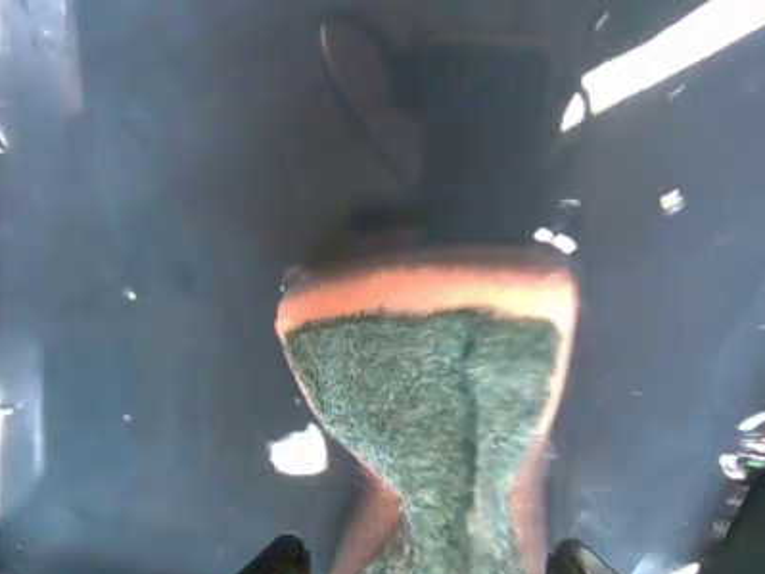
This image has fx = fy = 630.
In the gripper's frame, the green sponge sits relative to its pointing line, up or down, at 0.021m up.
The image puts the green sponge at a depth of 0.104m.
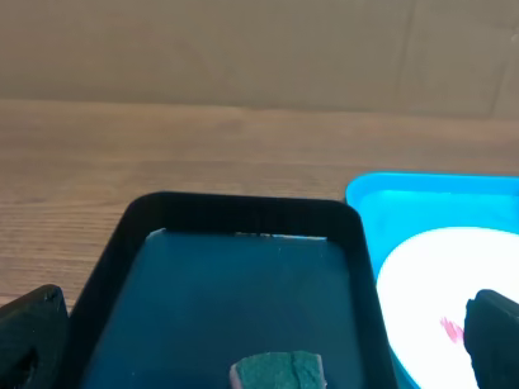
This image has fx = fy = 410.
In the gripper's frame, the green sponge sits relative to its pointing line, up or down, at 0.131m down.
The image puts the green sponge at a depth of 0.227m.
